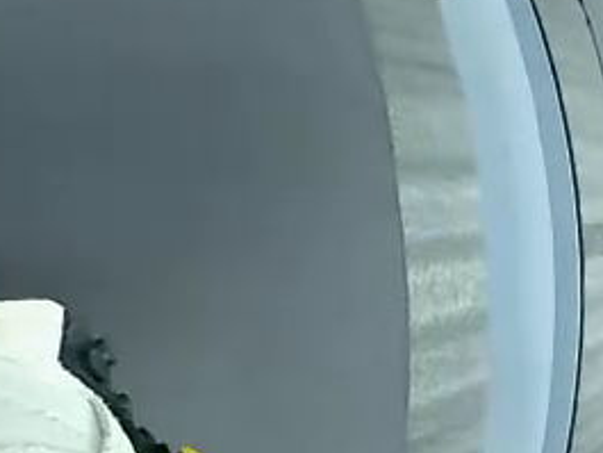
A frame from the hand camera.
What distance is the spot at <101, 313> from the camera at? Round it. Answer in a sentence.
From the lens, the spot at <101, 313> is about 30 cm away.
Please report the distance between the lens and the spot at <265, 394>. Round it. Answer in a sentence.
The estimated depth of the spot at <265, 394> from the camera is 36 cm.
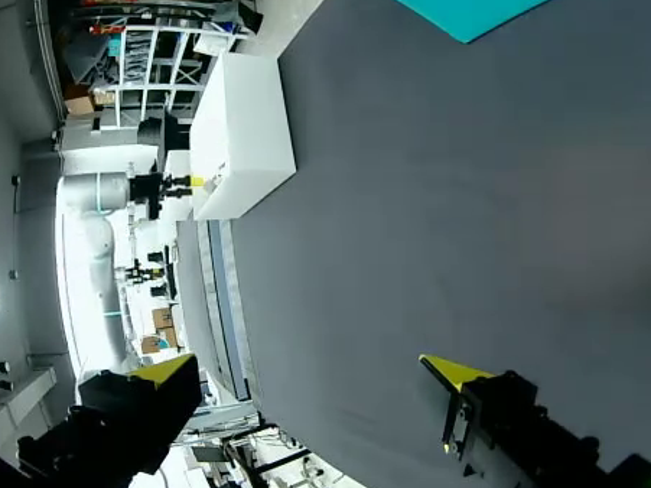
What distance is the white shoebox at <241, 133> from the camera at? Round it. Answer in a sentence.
From the lens, the white shoebox at <241, 133> is about 54 cm away.
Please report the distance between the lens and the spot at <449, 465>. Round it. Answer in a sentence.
The estimated depth of the spot at <449, 465> from the camera is 32 cm.
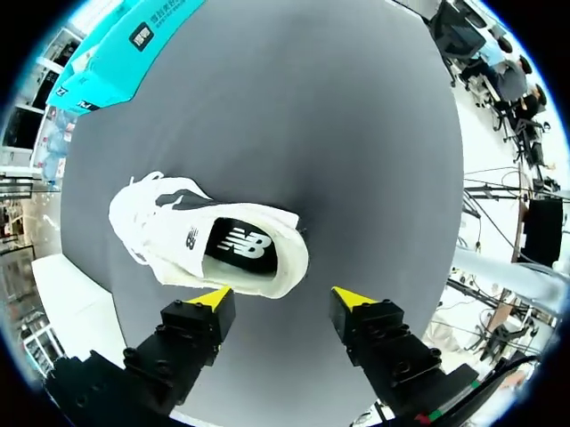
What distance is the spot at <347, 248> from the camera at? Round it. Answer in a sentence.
From the lens, the spot at <347, 248> is about 25 cm away.
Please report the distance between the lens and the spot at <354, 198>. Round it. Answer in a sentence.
The estimated depth of the spot at <354, 198> from the camera is 24 cm.
